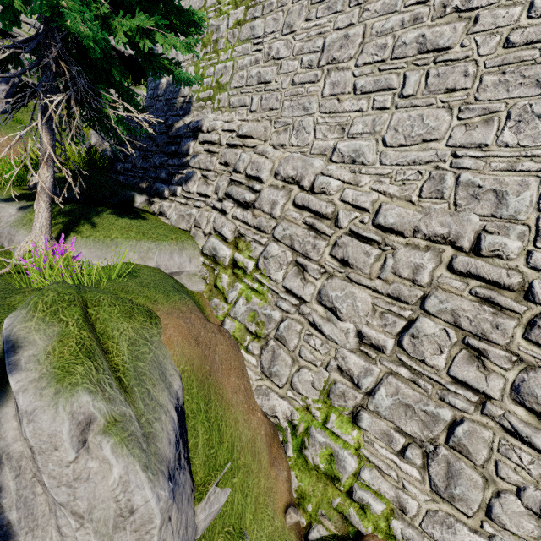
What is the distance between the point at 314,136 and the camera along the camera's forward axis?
5297 millimetres

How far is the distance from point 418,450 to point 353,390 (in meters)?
1.04

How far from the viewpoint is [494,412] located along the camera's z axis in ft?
10.6

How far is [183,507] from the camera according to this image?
8.55 feet

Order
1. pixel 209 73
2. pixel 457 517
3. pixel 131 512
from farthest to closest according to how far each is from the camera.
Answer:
pixel 209 73 > pixel 457 517 > pixel 131 512

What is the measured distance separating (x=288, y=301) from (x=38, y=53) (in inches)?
838

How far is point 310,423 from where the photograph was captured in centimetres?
437

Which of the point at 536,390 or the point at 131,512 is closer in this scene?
the point at 131,512

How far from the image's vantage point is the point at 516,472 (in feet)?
10.1

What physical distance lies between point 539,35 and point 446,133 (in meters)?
1.28

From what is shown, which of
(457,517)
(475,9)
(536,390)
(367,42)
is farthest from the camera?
(367,42)

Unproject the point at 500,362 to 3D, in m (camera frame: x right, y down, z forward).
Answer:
(2.77, 1.11, 3.27)

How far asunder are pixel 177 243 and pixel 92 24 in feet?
11.7

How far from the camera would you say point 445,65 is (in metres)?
3.88

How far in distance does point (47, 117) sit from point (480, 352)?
24.4 feet

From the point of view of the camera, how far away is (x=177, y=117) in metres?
8.10

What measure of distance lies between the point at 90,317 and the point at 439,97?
211 inches

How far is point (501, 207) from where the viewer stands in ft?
11.5

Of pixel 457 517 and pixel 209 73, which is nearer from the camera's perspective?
pixel 457 517

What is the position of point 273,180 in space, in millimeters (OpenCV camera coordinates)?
(58, -1771, 5320)

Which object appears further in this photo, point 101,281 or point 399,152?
point 399,152

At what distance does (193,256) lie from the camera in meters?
6.12

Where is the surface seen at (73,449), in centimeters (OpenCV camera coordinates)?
(-142, 129, 195)
